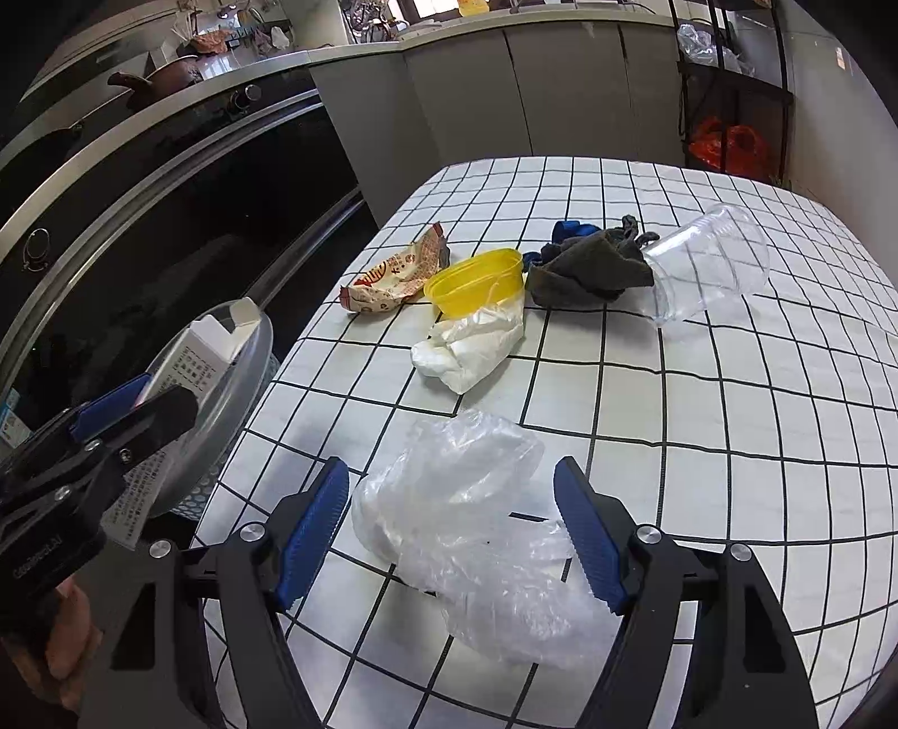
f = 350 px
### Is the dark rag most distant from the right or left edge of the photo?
left

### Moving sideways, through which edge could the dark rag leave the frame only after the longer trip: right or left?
left

